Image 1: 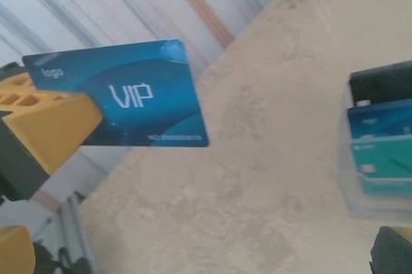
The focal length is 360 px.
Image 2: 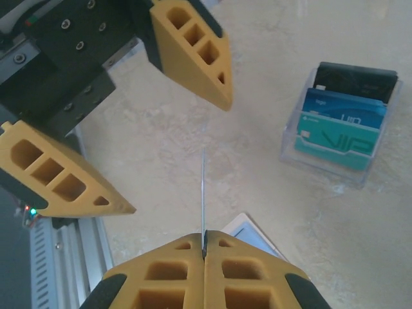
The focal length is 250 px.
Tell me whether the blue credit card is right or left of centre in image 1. left
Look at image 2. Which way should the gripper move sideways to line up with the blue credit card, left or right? right
